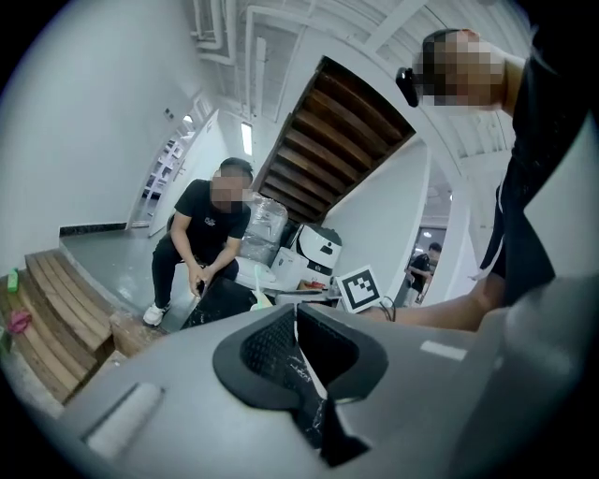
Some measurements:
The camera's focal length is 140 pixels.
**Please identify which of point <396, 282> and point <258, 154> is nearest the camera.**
point <396, 282>

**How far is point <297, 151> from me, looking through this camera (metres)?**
1.82 metres

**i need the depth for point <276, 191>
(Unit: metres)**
2.50 metres

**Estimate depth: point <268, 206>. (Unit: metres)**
1.53 metres

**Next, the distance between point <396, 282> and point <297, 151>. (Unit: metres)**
2.00 metres

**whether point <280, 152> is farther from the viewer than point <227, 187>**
yes

